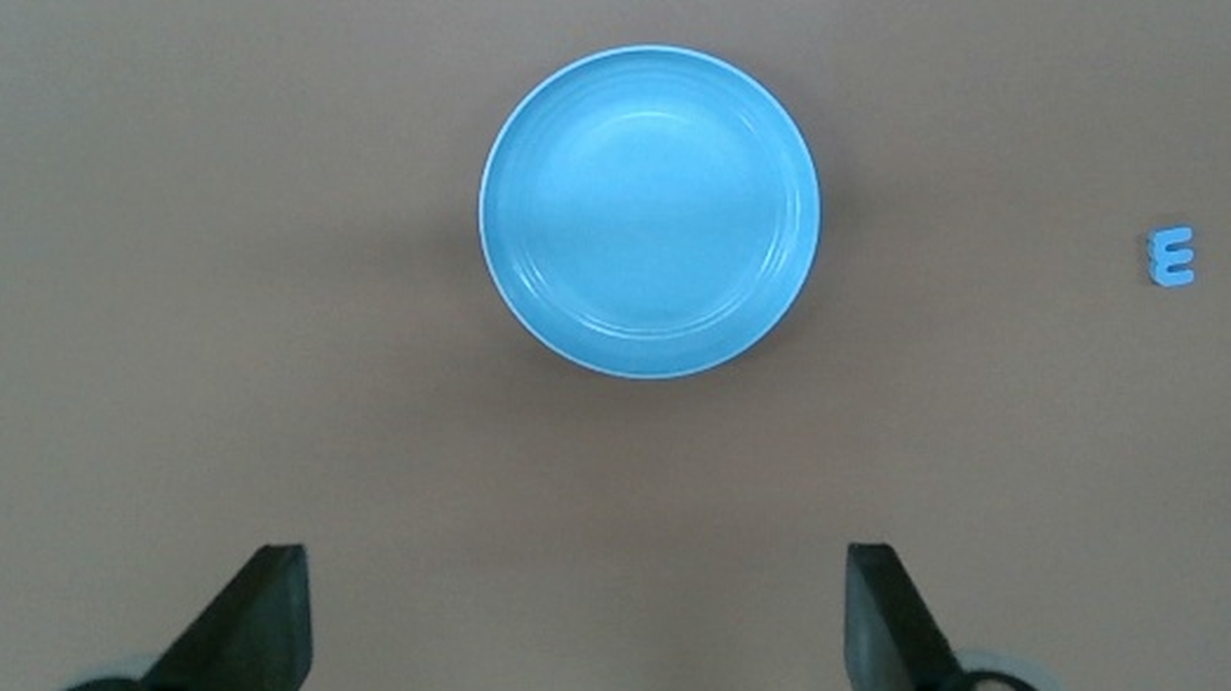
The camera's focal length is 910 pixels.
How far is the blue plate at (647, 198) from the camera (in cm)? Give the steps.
True span ~ 19.6 cm
Edge pixels: (480, 212), (818, 212)
Apparent span = 818 - 480 = 338 px
Depth = focal length * true span / apparent span = 910 * 19.6 / 338 = 52.8 cm
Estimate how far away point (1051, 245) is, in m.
0.560
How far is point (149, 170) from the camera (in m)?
0.544
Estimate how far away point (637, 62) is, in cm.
51.9
